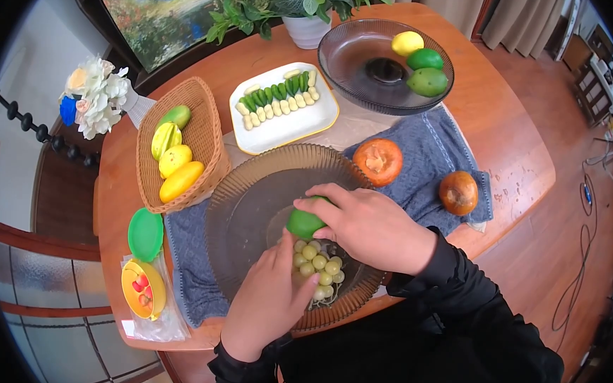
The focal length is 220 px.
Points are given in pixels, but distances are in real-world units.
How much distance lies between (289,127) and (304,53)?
0.815ft

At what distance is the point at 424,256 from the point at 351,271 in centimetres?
12.4

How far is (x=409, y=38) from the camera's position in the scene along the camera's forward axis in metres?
0.312

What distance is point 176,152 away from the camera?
1.226 ft

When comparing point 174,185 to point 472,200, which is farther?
point 174,185

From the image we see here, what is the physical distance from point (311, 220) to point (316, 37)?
42.3 centimetres

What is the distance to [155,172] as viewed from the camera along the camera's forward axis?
403 mm

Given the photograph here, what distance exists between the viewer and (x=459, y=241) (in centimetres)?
31.7

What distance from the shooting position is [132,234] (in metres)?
0.390

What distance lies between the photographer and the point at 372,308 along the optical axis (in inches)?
12.38

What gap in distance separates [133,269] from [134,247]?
60 mm

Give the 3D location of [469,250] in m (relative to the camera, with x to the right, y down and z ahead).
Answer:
(0.300, 0.112, 0.311)

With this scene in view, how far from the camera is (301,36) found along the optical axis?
1.400 ft

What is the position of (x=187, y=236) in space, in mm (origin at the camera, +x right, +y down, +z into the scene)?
(-241, 92, 389)

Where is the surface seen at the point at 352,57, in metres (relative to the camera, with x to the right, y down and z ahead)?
(0.088, -0.262, 0.361)

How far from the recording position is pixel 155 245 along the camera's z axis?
0.383m

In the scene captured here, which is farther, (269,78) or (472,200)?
(269,78)

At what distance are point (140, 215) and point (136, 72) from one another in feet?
2.103

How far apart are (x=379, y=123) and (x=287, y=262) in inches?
11.87

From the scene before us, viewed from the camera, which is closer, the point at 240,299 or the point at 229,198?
the point at 240,299

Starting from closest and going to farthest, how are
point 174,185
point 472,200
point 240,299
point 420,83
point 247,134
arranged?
point 240,299, point 472,200, point 420,83, point 174,185, point 247,134

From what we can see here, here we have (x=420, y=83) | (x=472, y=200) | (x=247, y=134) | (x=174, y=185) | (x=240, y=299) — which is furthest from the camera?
(x=247, y=134)

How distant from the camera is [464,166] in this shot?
1.117 ft
